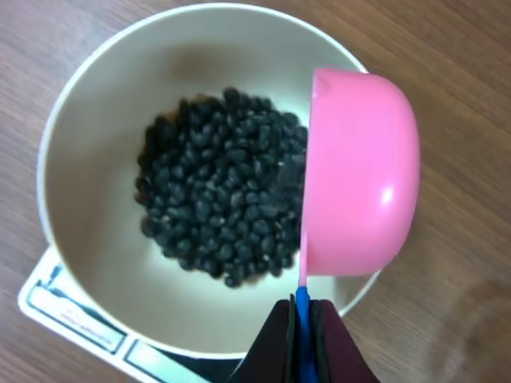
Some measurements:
What does the pink scoop at pixel (362,182) measure across? 31 mm
What's the depth of the scale at pixel (54,302) in this frame? 221 mm
Quick question, how long is the pink scoop at pixel (362,182)? 59 mm
whats closer to the camera the bowl at pixel (200,48) or the pink scoop at pixel (362,182) The pink scoop
